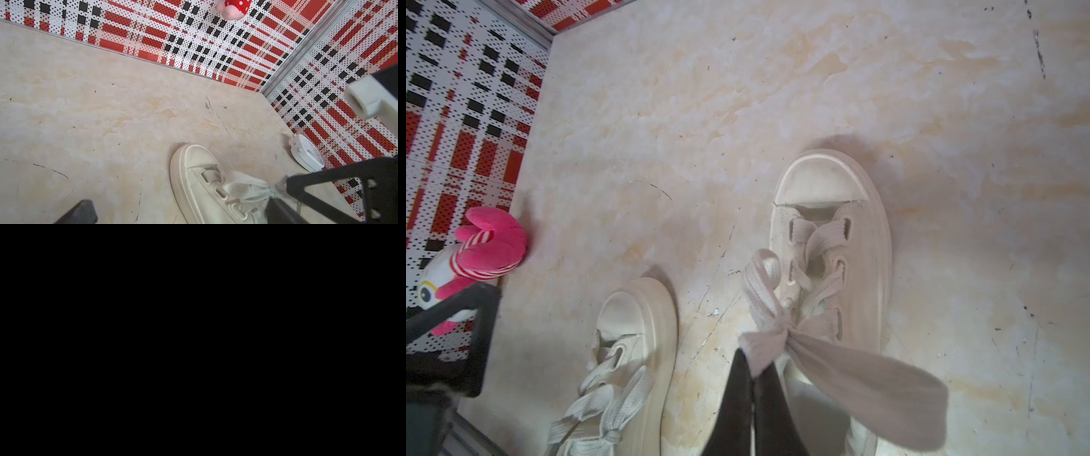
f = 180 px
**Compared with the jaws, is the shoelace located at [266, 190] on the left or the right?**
right

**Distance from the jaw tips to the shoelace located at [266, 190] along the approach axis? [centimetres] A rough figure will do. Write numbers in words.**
nine centimetres

